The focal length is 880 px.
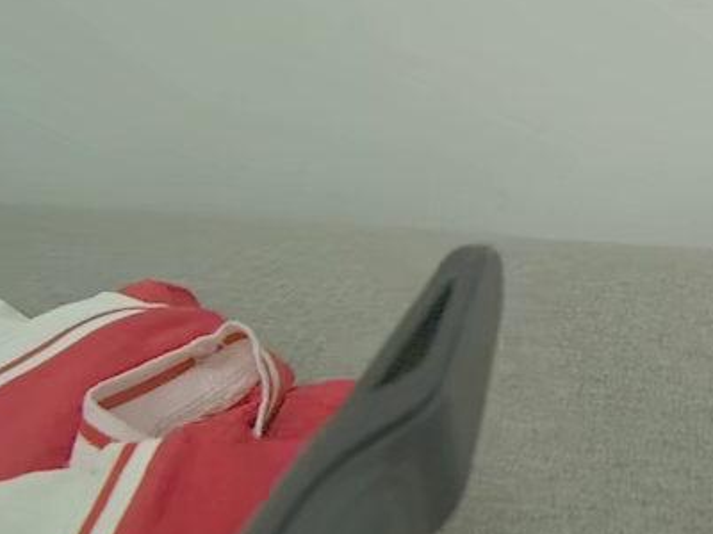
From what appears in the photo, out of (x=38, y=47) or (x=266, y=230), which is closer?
(x=266, y=230)

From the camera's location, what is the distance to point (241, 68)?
629 millimetres

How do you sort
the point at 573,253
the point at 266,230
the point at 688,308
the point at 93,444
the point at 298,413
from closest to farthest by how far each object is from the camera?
the point at 93,444 < the point at 298,413 < the point at 688,308 < the point at 573,253 < the point at 266,230

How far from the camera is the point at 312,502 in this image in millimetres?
81

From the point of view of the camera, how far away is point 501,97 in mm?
570

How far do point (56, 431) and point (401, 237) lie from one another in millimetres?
214

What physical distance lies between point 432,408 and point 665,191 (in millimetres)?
513

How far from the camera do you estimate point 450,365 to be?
0.304ft

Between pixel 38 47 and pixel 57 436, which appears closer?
pixel 57 436

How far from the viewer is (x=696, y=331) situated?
0.337 m

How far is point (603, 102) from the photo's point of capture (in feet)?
1.793

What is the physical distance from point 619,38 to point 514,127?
0.311ft

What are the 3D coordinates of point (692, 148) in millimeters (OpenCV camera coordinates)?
(213, -78, 538)

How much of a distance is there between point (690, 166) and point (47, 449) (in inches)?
16.37

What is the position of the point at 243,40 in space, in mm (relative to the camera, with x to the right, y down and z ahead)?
(-70, -149, 619)

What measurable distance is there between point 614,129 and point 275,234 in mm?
230

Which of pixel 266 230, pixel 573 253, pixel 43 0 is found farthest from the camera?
pixel 43 0

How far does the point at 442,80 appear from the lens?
1.905 feet

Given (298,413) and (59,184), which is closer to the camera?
(298,413)

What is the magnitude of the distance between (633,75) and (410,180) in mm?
174

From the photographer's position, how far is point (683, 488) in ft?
0.859

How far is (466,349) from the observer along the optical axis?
0.315 feet

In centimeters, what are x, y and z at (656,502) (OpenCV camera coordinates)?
(8.9, 7.4, 25.9)
